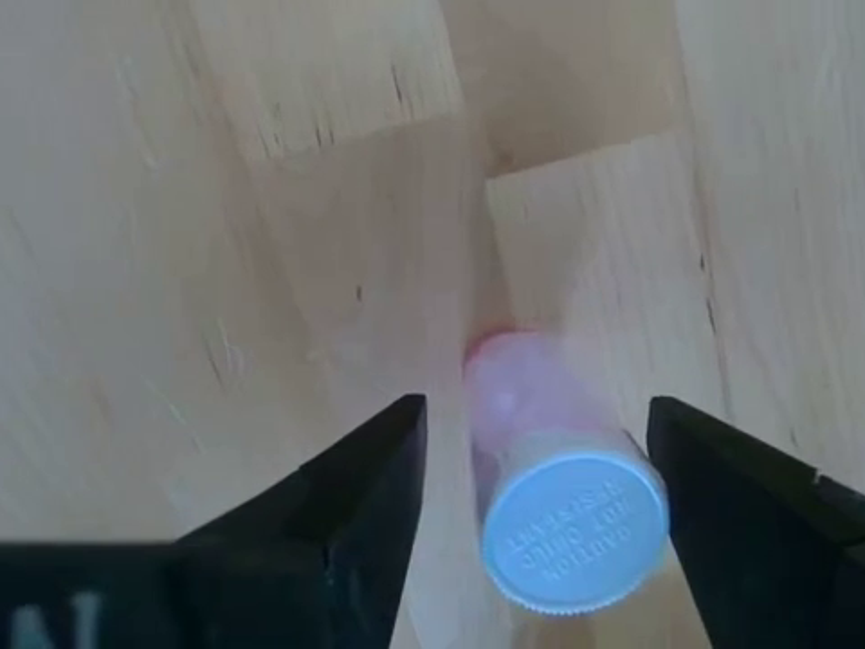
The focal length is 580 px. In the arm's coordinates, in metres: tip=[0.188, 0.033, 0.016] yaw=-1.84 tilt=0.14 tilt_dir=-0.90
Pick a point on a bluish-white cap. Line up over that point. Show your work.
Bluish-white cap: at (577, 525)
Going straight down, the gripper lands at: (541, 417)
Gap right in the image ≈ 0.000 m
Gap up in the image ≈ -0.002 m
Image right, in the arm's axes = (cos(yaw), sin(yaw)) = (cos(-1.84), sin(-1.84)) = (-0.266, -0.964)
Image up, in the arm's axes = (-sin(yaw), cos(yaw)) = (0.964, -0.266)
Move = gap right × image right + gap up × image up = 0.000 × (-0.266, -0.964) + (-0.002) × (0.964, -0.266) = (-0.002, 0.001) m
New position = tip + move = (0.188, 0.033) + (-0.002, 0.001) = (0.186, 0.034) m
Distance to move = √((-0.002)² + 0.001²) = 0.002 m
Lined up already (within 0.02 m)? 0.002 < 0.02, so yes
